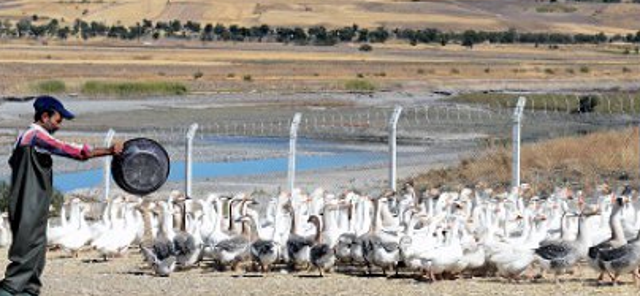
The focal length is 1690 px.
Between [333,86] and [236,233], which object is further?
[333,86]

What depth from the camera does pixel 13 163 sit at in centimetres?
1494

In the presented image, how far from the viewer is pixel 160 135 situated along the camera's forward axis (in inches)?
1971

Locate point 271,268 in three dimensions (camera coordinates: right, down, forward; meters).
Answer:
(-0.58, 1.44, 20.23)

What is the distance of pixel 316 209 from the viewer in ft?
71.3

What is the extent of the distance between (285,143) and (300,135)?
3.31 m

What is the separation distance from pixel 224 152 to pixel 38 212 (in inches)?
1191

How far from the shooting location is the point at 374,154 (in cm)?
4535

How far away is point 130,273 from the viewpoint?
2015 cm

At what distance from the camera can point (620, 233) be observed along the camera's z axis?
59.4 feet

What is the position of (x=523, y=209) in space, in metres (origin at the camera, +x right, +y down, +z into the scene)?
(2.57, 0.78, 21.27)

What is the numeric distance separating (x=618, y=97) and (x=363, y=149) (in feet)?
71.4

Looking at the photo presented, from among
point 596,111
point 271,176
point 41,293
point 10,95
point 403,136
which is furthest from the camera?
point 10,95

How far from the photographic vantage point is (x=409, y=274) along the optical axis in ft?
63.1

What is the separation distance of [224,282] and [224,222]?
11.5 feet

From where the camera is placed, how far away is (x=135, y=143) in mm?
15524

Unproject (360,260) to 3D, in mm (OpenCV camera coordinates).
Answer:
(463, 1291, 19370)

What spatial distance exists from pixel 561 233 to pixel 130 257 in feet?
20.3

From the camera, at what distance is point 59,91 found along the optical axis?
74136 millimetres

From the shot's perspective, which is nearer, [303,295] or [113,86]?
[303,295]

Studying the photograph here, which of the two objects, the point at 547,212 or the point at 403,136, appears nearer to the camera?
the point at 547,212

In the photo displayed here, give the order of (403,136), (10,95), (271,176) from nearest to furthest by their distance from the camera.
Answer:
(271,176) < (403,136) < (10,95)

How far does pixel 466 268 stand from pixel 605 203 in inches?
128
